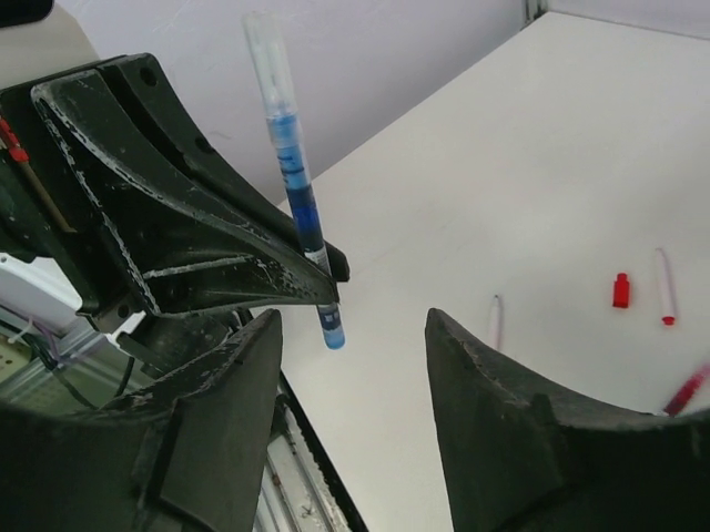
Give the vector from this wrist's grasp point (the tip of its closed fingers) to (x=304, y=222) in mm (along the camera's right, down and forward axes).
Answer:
(-18, -33, 13)

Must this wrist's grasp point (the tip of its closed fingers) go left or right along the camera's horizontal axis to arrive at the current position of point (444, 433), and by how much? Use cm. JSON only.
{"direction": "right", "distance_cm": 2.6}

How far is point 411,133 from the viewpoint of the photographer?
68.2cm

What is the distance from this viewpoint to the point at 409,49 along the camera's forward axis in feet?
2.407

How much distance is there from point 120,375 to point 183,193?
0.603 metres

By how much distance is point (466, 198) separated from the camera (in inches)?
21.90

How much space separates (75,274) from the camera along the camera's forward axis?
16.9 centimetres

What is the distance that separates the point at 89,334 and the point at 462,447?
0.716 metres

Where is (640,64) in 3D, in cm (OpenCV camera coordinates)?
(38.9, -27.8, 59.1)

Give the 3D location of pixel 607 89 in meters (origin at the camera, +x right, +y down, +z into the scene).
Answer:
(0.340, -0.241, 0.586)

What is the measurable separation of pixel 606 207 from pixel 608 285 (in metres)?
0.103

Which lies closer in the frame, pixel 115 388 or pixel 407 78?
pixel 115 388

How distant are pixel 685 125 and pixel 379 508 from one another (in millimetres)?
538

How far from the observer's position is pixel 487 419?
8.2cm

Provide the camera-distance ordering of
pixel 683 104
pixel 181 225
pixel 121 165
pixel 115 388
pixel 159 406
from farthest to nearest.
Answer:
pixel 115 388, pixel 683 104, pixel 181 225, pixel 121 165, pixel 159 406

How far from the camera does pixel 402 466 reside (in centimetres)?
39.2

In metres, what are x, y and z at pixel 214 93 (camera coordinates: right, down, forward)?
(-0.208, -0.249, 0.623)

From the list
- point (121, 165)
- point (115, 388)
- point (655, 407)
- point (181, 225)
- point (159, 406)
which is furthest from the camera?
point (115, 388)

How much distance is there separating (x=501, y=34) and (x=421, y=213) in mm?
474

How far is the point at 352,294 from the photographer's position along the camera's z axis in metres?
0.533

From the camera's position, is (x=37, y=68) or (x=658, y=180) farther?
(x=658, y=180)

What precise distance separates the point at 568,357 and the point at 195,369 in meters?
0.383

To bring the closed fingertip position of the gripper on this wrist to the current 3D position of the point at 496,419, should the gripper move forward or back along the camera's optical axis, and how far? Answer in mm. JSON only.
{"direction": "back", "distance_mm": 73}

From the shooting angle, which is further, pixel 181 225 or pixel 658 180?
pixel 658 180

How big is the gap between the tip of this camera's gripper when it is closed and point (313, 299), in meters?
0.032

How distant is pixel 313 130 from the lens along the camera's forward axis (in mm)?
730

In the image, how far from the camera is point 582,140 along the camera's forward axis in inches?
21.51
